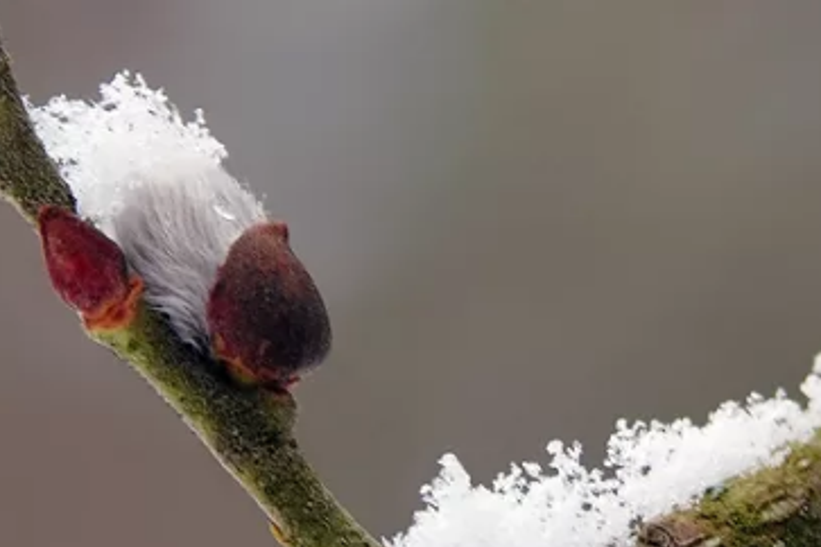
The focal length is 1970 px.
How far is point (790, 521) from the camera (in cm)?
9.1
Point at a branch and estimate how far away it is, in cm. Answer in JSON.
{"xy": [148, 335], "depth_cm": 7.7}
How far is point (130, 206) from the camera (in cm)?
8.0
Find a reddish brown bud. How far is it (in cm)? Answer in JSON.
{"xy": [268, 310], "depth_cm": 7.7}
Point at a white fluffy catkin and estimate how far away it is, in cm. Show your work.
Location: (152, 190)
Endpoints: (98, 91), (206, 349)
Size in the image = sqrt((206 - 98)^2 + (349 - 91)^2) = 280 px
Actual size: about 1.2 cm
Depth = focal length * actual size / size in the image = 1970 * 1.2 / 280 = 8.4 cm
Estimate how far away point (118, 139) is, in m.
0.08
